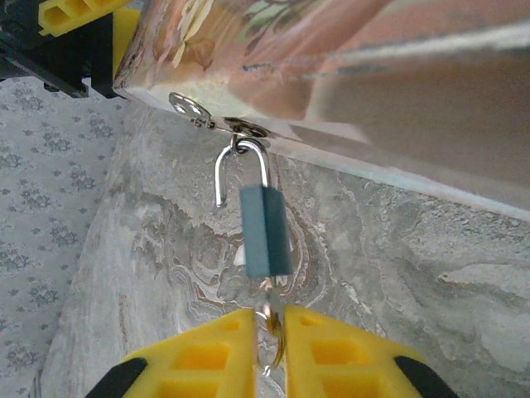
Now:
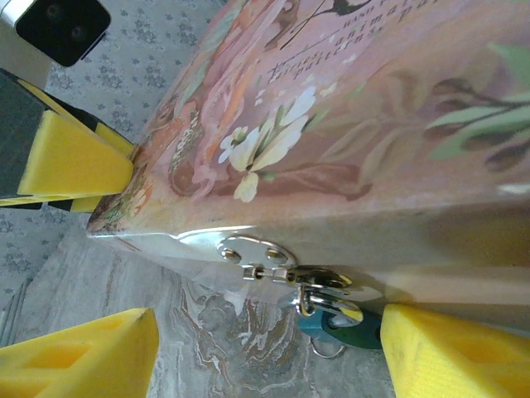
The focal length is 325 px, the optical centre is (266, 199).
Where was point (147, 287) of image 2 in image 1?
[160, 301]
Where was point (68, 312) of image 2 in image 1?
[90, 372]
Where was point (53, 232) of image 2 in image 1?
[50, 313]
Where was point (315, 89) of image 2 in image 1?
out of view
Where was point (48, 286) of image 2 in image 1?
[62, 363]
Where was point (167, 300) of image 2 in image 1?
[183, 300]
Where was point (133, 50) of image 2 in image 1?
[71, 110]
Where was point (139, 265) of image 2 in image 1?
[145, 289]
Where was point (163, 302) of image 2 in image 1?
[179, 304]
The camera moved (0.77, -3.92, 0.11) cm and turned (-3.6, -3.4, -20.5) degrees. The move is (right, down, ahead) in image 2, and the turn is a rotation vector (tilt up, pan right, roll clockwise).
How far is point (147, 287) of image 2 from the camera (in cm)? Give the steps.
Same point in image 1: (160, 301)
Lens distortion: small
With the camera's turn undone = (160, 301) rotated by (3.6, 3.4, 20.5) degrees = (158, 239)
Disparity in y = 239 − 287 = -48 px
Pixels from centre = 239 − 199 = 40 px
Depth = (focal length × move down − pixels from centre × move ahead) ÷ disparity = (325 × (-3.92) − 40 × 0.11) ÷ (-48) = (-1274 − 4.4) ÷ (-48) = -1278.4 ÷ (-48) = 26.6 cm
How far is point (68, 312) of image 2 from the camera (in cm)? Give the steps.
Same point in image 1: (90, 372)
Lens distortion: small
With the camera's turn undone = (90, 372) rotated by (3.6, 3.4, 20.5) degrees = (75, 278)
Disparity in y = 278 − 312 = -34 px
Pixels from centre = 278 − 199 = 79 px
Depth = (focal length × move down − pixels from centre × move ahead) ÷ disparity = (325 × (-3.92) − 79 × 0.11) ÷ (-34) = (-1274 − 8.69) ÷ (-34) = -1282.69 ÷ (-34) = 37.7 cm
